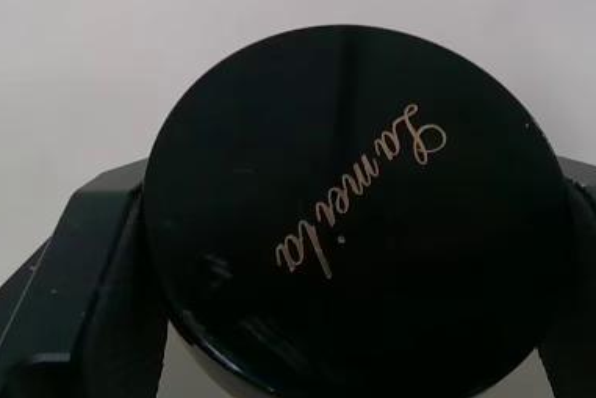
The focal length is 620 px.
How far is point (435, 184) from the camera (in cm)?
7.4
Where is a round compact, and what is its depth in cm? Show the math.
Location: (357, 224)
Edge pixels: (183, 337), (526, 112)
Size in the image = sqrt((526 - 183)^2 + (337 - 112)^2) = 410 px
Actual size ≈ 5.0 cm
Depth = focal length * actual size / size in the image = 620 * 5.0 / 410 = 7.6 cm
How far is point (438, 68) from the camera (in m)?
0.081
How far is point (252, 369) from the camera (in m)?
0.064
